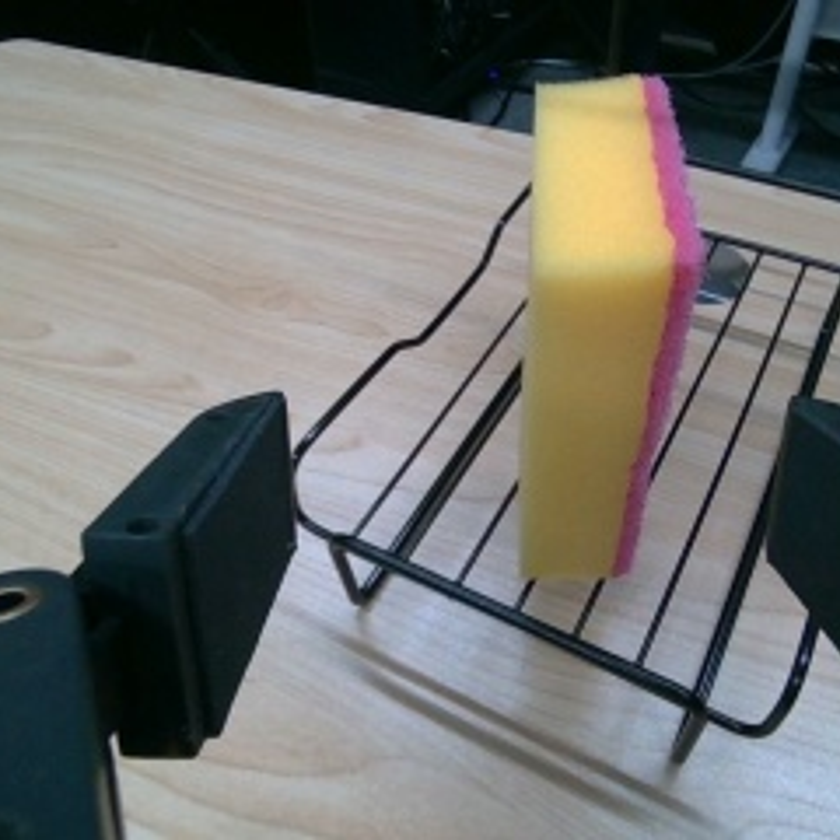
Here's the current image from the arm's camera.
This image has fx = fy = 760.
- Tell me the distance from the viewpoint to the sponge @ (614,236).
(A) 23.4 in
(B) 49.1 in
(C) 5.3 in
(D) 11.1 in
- (C) 5.3 in
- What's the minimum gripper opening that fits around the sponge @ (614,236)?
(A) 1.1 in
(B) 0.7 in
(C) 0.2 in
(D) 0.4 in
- (A) 1.1 in
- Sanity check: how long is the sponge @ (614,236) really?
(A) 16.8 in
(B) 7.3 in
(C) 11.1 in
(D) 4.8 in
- (D) 4.8 in
